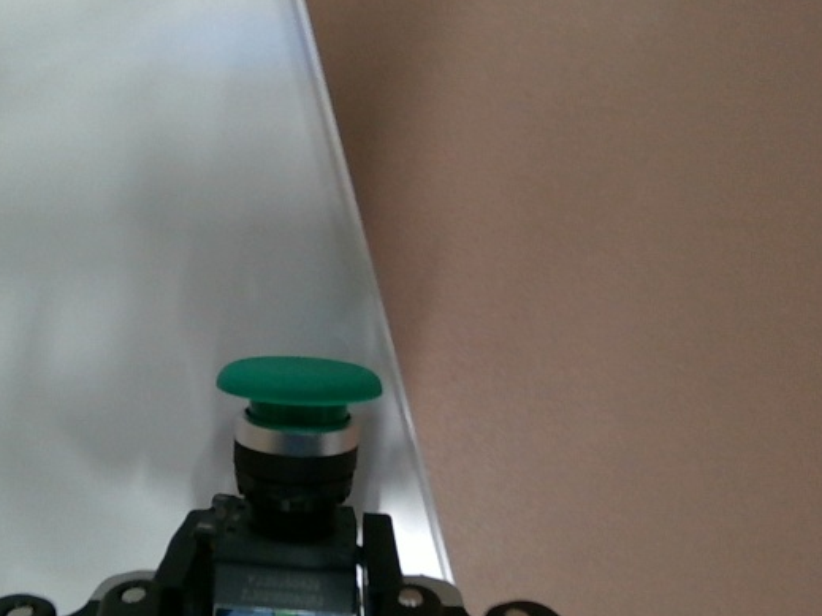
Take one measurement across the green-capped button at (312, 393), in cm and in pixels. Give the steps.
Physical size ≈ 3.6 cm
Endpoints: (218, 386), (375, 398)
Apparent size = √((375 − 218)² + (398 − 386)²) = 157 px
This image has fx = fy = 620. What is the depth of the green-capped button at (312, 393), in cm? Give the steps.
Distance = focal length × physical size ÷ apparent size = 620 × 3.6 ÷ 157 = 14.2 cm
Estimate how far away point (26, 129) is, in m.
0.18
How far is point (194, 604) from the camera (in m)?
0.13
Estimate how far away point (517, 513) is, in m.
0.25
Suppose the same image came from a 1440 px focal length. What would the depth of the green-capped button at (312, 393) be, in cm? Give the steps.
Distance = focal length × physical size ÷ apparent size = 1440 × 3.6 ÷ 157 = 33.0 cm
